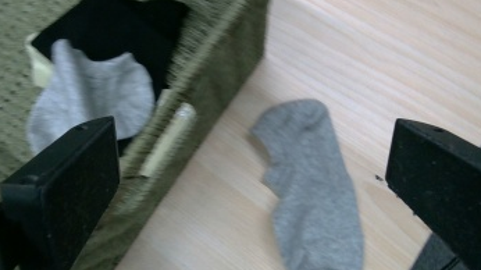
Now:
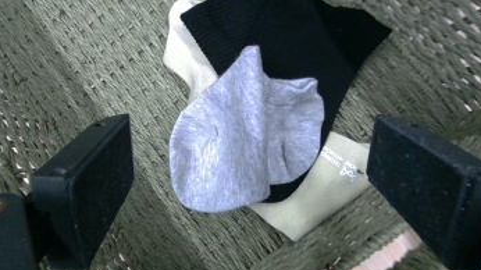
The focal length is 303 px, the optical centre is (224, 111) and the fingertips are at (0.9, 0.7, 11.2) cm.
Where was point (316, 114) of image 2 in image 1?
[142, 79]
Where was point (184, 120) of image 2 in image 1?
[38, 111]
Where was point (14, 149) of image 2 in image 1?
out of view
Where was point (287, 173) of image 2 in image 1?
[132, 128]
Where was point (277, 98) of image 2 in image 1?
[101, 73]
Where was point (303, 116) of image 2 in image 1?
[135, 83]
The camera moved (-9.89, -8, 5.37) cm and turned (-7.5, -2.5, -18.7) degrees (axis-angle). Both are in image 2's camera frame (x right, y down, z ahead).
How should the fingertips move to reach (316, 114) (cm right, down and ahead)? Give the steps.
Same point in image 1: (142, 79)
Lens distortion: small
With the camera's turn undone = (142, 79) rotated by (7.5, 2.5, 18.7) degrees = (175, 16)
Parallax in x = 175 - 316 = -141 px
Pixels from centre = 175 - 224 = -49 px
Depth = (focal length × move right - pixels from centre × move ahead) / parallax = (303 × (-9.89) - (-49) × 5.37) / (-141) = (-2996.67 - (-263.13)) / (-141) = -2733.54 / (-141) = 19.4 cm
Right of the camera = (x - centre x) × depth / focal length = (316 - 224) × 19.4 / 303 = 5.9 cm
Down from the camera = (y - centre y) × depth / focal length = (114 - 111) × 19.4 / 303 = 0.2 cm
Offset = (right, down, depth) - fingertips = (5.9, 0.2, 19.4) - (0.9, 0.7, 11.2) = (5.0, -0.5, 8.2) cm
Would closing now pinch that exact spot? no
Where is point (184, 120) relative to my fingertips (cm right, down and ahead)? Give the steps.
Same point in image 1: (38, 111)
Lens distortion: small
With the camera's turn undone = (38, 111) rotated by (7.5, 2.5, 18.7) degrees = (68, 15)
Parallax in x = 68 - 184 = -116 px
Pixels from centre = 68 - 224 = -156 px
Depth = (focal length × move right - pixels from centre × move ahead) / parallax = (303 × (-9.89) - (-156) × 5.37) / (-116) = (-2996.67 - (-837.72)) / (-116) = -2158.95 / (-116) = 18.6 cm
Right of the camera = (x - centre x) × depth / focal length = (184 - 224) × 18.6 / 303 = -2.5 cm
Down from the camera = (y - centre y) × depth / focal length = (120 - 111) × 18.6 / 303 = 0.6 cm
Offset = (right, down, depth) - fingertips = (-2.5, 0.6, 18.6) - (0.9, 0.7, 11.2) = (-3.4, -0.1, 7.4) cm
Would closing now pinch that exact spot? no
